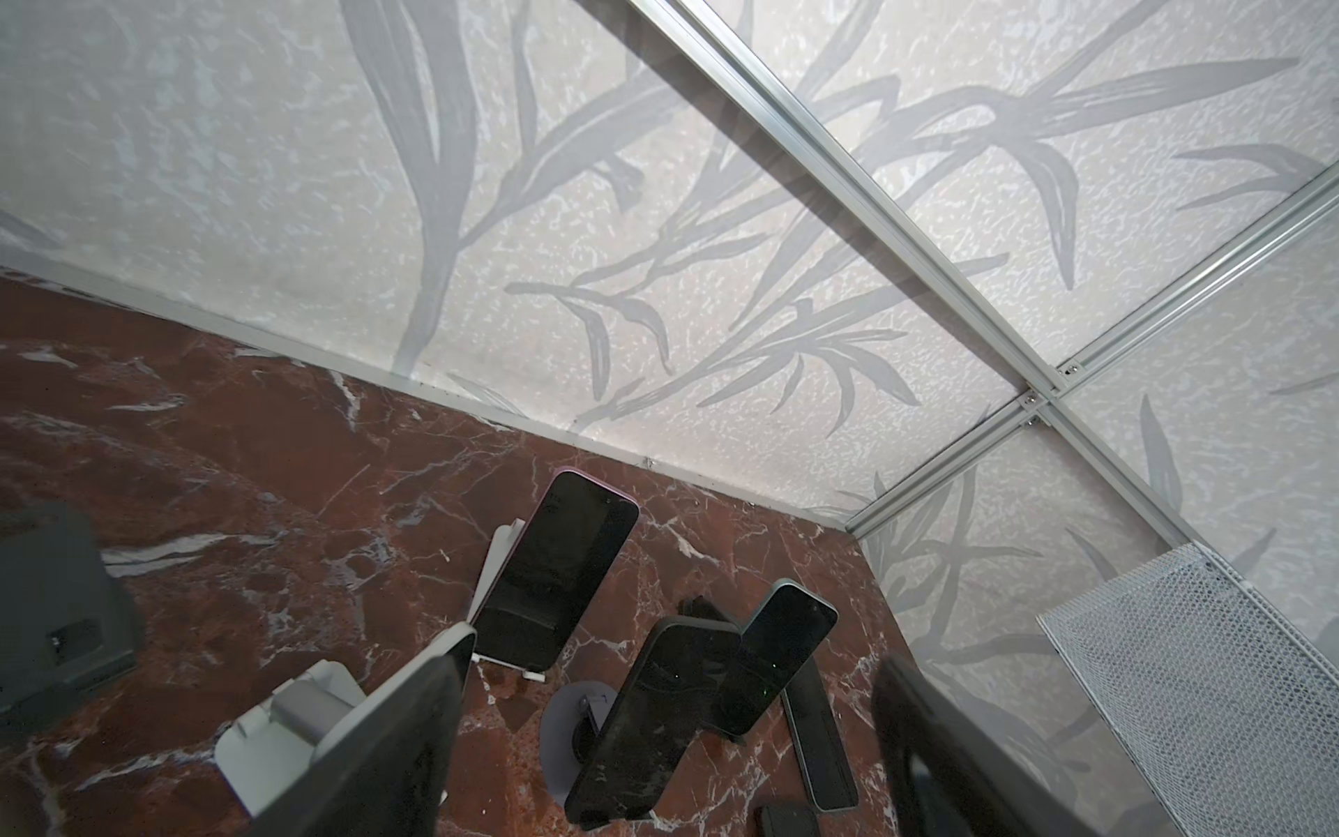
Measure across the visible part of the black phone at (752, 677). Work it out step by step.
Real size ≈ 14.5 cm
Edge pixels: (718, 727), (812, 593)
Size in pixels = √((812 − 718)² + (727 − 593)²) = 164 px
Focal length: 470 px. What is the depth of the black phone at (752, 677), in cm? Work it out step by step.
Distance = focal length × real size ÷ size in pixels = 470 × 14.5 ÷ 164 = 41.6 cm
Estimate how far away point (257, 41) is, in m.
0.312
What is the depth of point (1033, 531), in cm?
70.4
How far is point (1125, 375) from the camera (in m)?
0.669
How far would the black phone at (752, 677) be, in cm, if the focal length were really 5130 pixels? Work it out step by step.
Distance = focal length × real size ÷ size in pixels = 5130 × 14.5 ÷ 164 = 453.6 cm
